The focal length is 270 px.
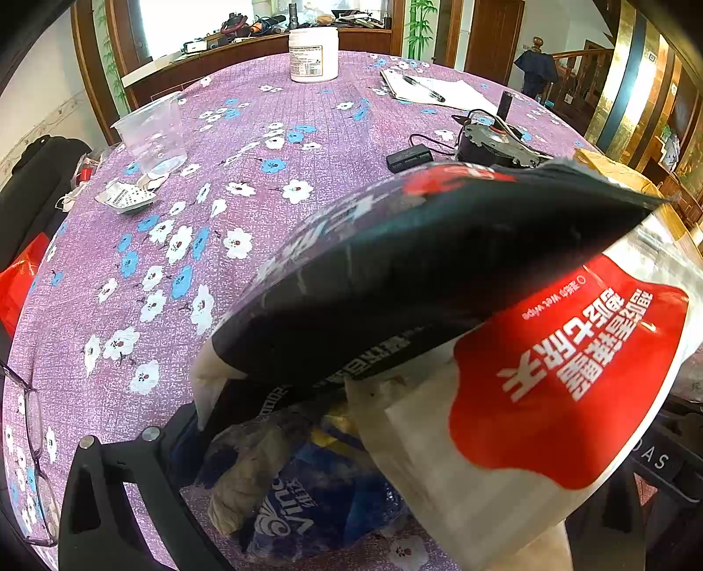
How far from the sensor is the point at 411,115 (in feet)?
0.870

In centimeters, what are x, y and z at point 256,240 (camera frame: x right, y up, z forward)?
(-5.5, 3.2, 15.0)

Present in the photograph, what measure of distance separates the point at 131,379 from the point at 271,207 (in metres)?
0.138

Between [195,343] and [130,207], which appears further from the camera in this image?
[130,207]

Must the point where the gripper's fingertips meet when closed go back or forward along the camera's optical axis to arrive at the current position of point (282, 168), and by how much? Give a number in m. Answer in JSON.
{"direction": "forward", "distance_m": 0.066}

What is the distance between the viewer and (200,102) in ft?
1.055

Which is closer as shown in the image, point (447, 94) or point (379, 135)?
point (379, 135)

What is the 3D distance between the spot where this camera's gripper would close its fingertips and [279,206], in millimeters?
113

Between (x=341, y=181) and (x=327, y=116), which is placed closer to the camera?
(x=341, y=181)

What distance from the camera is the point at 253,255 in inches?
5.70

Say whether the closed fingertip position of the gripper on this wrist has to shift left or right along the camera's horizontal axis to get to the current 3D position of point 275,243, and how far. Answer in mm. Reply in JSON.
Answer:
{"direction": "left", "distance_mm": 44}

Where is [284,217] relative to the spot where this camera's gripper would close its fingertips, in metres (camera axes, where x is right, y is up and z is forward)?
(-0.042, 0.085, 0.035)

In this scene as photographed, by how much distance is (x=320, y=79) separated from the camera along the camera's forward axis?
34.9cm

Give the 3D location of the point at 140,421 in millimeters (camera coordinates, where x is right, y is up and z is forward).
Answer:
(-106, -63, 94)

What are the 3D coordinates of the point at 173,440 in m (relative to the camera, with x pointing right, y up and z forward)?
(-0.054, -0.045, 0.061)

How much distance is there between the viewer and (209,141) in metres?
0.240

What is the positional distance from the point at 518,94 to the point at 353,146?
2.045 feet

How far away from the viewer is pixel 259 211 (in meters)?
0.164

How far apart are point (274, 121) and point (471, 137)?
0.742 feet

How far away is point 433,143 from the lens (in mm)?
221

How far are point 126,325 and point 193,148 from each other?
0.722 ft

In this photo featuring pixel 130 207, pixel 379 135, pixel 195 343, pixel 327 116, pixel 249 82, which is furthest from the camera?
pixel 249 82

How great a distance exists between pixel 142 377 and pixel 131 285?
6.9 cm

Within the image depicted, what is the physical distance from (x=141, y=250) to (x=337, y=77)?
43.4cm

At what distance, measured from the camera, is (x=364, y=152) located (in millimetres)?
208

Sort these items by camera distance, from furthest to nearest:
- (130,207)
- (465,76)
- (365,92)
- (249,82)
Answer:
(465,76), (249,82), (365,92), (130,207)

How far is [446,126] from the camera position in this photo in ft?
0.831
